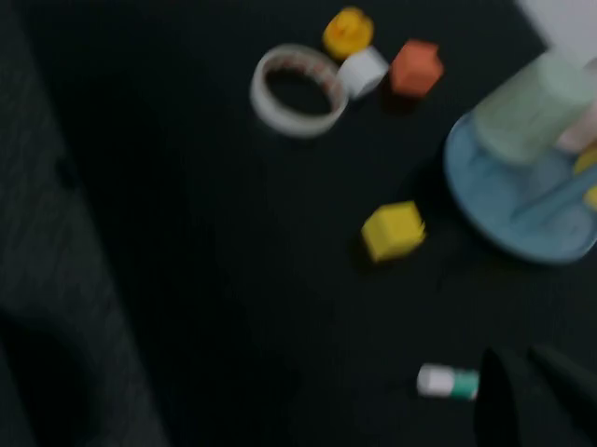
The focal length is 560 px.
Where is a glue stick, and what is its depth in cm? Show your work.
Pixel: (448, 381)
Edges: (446, 398), (449, 366)
Size in the image = sqrt((449 - 446)^2 + (398 - 366)^2) = 32 px
Actual size ≈ 2.6 cm
Depth = focal length * actual size / size in the image = 560 * 2.6 / 32 = 45.5 cm
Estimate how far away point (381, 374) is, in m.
0.453
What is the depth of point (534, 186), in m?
0.589
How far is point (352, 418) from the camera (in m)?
0.430
